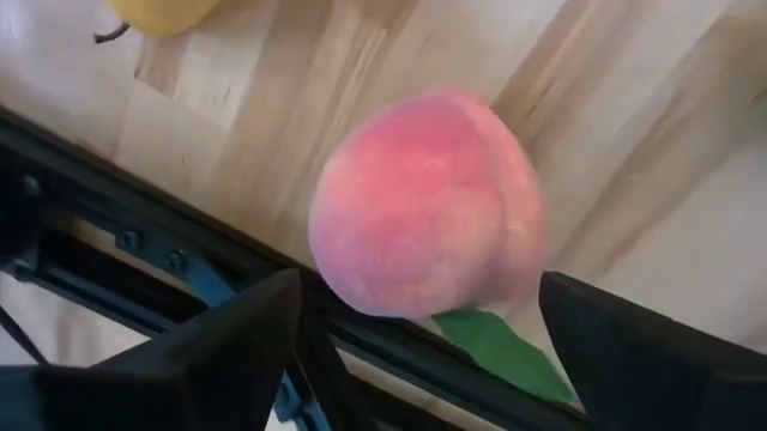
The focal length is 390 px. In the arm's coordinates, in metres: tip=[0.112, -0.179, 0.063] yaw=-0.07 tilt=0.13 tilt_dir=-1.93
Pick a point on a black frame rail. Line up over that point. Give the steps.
Black frame rail: pixel (145, 228)
Spot straight below the gripper: (420, 250)
Error right in the image ≈ -0.117 m
Error up in the image ≈ -0.012 m (measured in the arm's xy plane; from this camera angle, the point appears above the landing spot)
Image right, in the arm's axes = (cos(yaw), sin(yaw)) = (cos(-0.07), sin(-0.07)) = (0.998, -0.070)
Image up, in the arm's axes = (-sin(yaw), cos(yaw)) = (0.070, 0.998)
Move = error right × image right + error up × image up = -0.117 × (0.998, -0.070) + (-0.012) × (0.070, 0.998) = (-0.118, -0.004) m
New position = tip + move = (0.112, -0.179) + (-0.118, -0.004) = (-0.006, -0.183) m
Distance to move = √((-0.118)² + (-0.004)²) = 0.118 m
Lined up already (within 0.02 m)? 0.118 ≥ 0.02, so no
